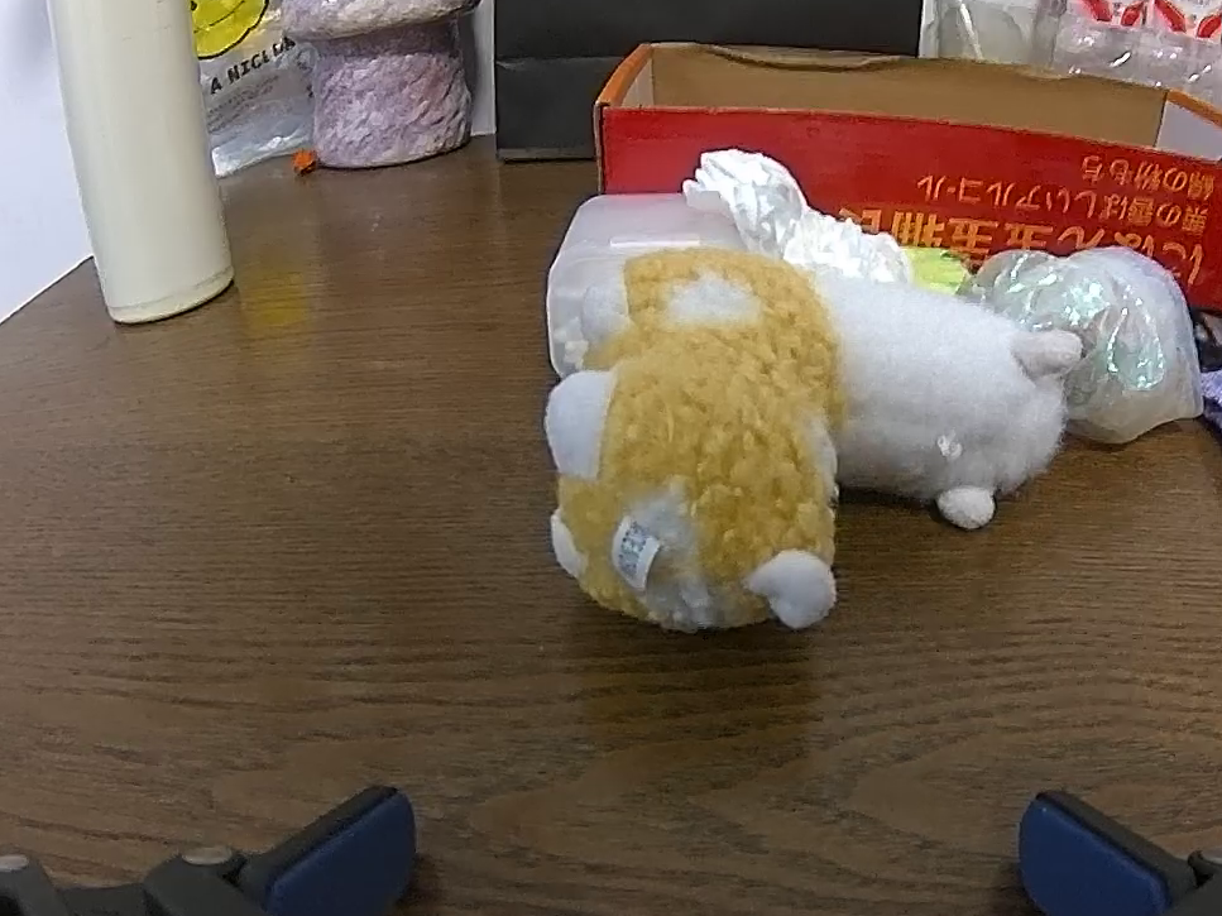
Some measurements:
**If the image is covered over from the bottom upward, is the yellow-and-white plush toy hidden before the white flask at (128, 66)?
A) no
B) yes**
B) yes

**Does nudging the yellow-and-white plush toy toward the right edge of the picture mean closing in on the white flask sideways?
A) no
B) yes**
A) no

**If you pan a magnifier downward starting at the photo's top edge, which of the yellow-and-white plush toy or the white flask does it pass over first?
A) the yellow-and-white plush toy
B) the white flask**
B) the white flask

**Would the white flask need a longer hook than the yellow-and-white plush toy to pull it in to the camera?
A) no
B) yes**
B) yes

**Imagine walking toward the camera from a point far beyond both objects along its line of sight. Which would you reach second, the white flask or the yellow-and-white plush toy?
A) the white flask
B) the yellow-and-white plush toy**
B) the yellow-and-white plush toy

**Is the white flask's center x pixel coordinate greater than the yellow-and-white plush toy's?
A) no
B) yes**
A) no

